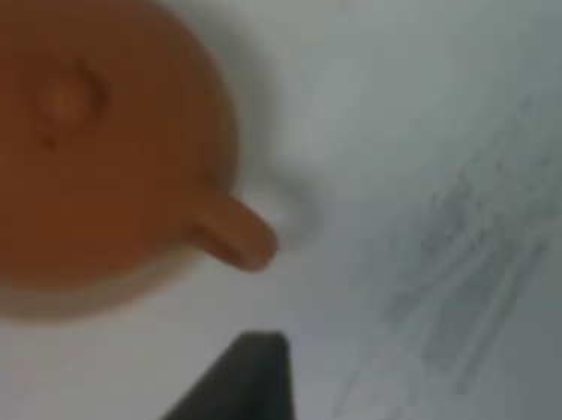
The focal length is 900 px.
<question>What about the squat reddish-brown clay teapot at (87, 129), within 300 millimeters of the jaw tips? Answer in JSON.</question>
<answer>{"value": true}</answer>
